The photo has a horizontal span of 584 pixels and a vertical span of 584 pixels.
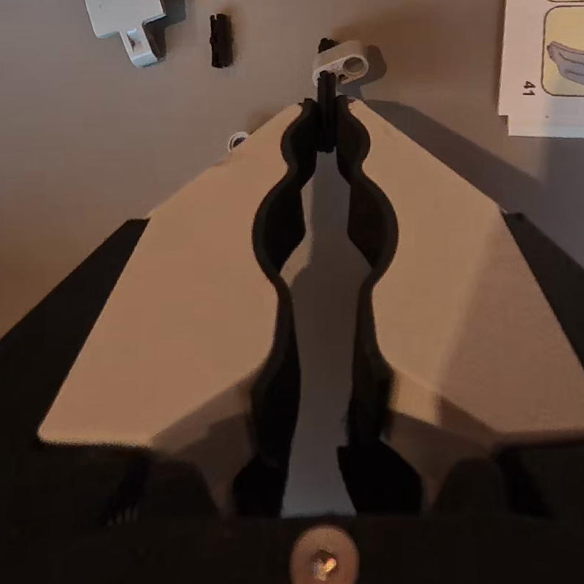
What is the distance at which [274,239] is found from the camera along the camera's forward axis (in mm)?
99

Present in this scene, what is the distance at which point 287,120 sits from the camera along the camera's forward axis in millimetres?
117

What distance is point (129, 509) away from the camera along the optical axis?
68 mm

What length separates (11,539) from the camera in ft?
0.213

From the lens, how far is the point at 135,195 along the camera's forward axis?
0.181 meters
